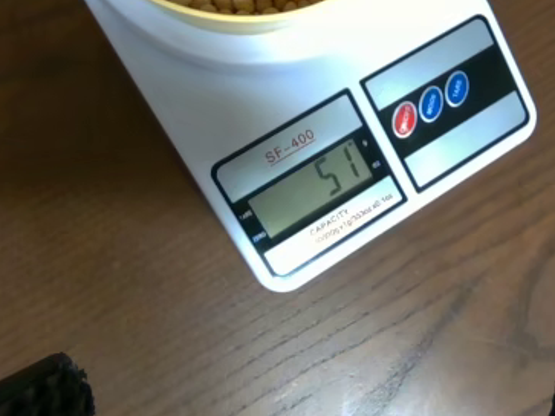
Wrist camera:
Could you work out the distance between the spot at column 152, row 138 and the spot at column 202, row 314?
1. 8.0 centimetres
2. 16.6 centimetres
1
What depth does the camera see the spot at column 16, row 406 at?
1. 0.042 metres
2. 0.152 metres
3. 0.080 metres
3
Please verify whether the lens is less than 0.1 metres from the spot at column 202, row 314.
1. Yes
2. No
2
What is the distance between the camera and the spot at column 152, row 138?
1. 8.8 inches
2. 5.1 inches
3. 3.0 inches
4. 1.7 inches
1
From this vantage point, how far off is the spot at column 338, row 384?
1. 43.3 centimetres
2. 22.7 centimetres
2
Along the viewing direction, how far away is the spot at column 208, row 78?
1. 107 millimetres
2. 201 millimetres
2
